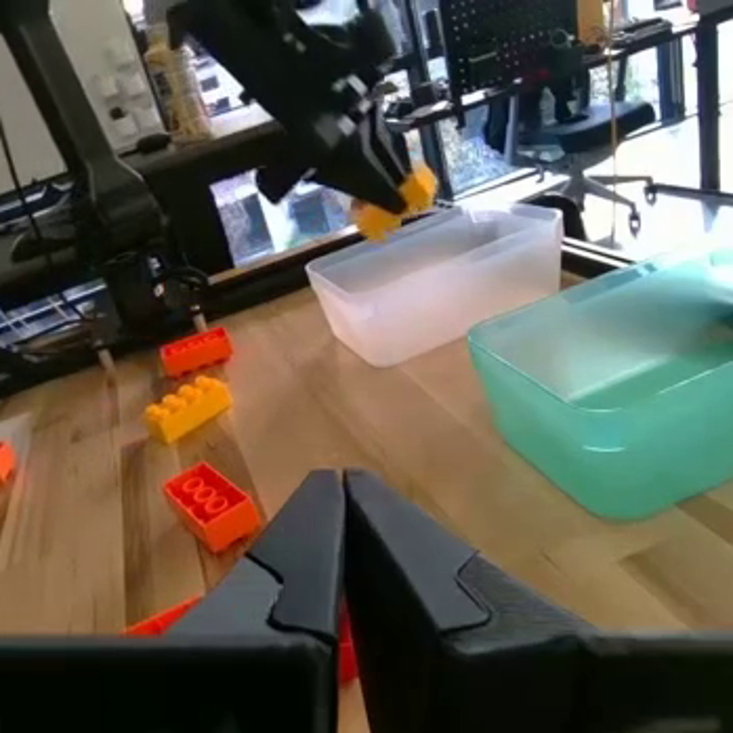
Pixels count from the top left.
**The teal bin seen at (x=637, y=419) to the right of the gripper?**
yes

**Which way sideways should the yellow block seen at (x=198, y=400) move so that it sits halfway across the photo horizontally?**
right

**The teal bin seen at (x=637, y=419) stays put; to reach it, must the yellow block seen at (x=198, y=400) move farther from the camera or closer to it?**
closer

